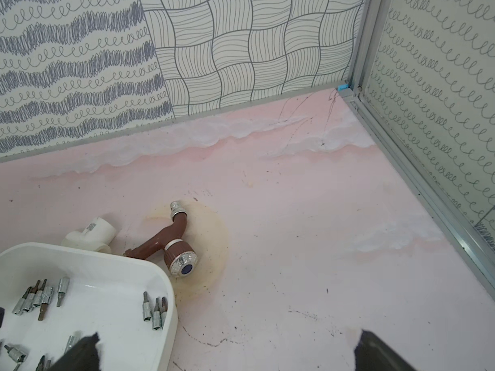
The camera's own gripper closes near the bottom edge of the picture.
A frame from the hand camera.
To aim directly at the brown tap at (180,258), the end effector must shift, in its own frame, down.
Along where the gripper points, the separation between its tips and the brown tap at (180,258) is 200 mm.
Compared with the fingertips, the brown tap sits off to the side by 55 mm left.
